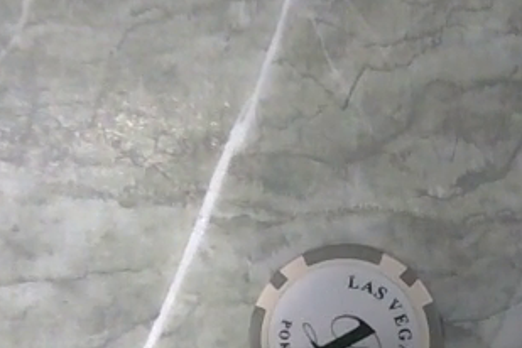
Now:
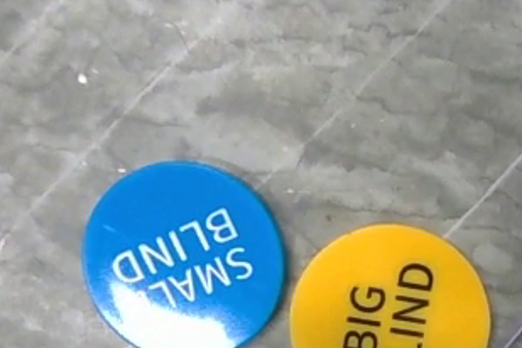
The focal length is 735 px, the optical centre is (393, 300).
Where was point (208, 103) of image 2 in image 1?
out of view
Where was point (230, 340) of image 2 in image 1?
out of view
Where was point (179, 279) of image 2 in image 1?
out of view
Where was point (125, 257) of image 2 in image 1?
out of view
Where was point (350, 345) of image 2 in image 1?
out of view
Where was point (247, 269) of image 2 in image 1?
out of view
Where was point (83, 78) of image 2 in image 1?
out of view
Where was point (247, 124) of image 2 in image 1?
out of view
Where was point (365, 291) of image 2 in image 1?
out of view
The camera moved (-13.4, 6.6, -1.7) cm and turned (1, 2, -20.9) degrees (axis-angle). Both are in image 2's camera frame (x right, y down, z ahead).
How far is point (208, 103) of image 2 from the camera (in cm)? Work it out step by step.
Match in image 1: out of view, so can't triangulate
Depth ≈ 17.7 cm
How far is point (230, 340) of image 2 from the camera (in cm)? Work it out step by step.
Match in image 1: out of view, so can't triangulate
Depth ≈ 18.4 cm
